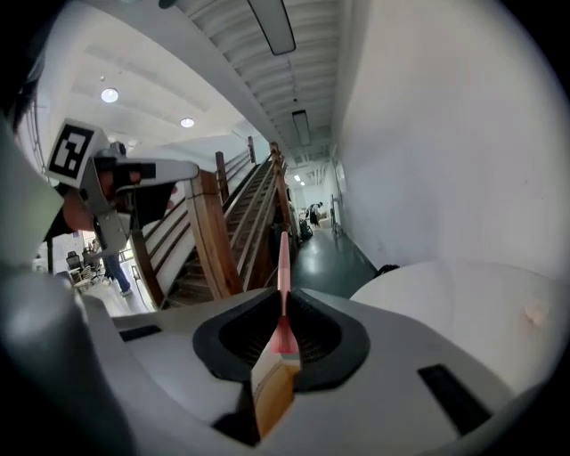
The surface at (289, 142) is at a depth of 313.7cm.
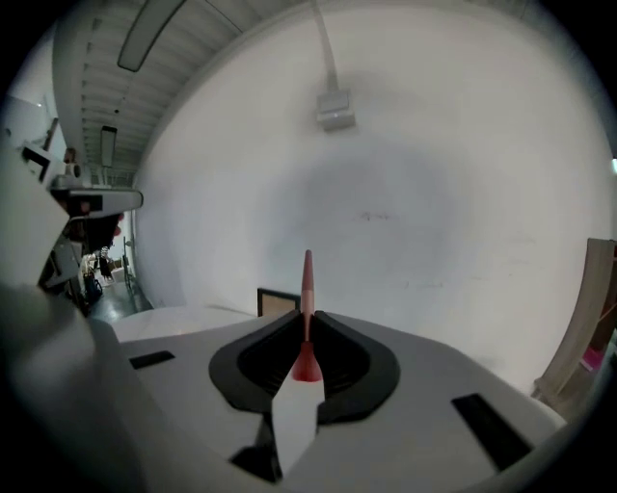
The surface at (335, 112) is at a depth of 25.6cm.
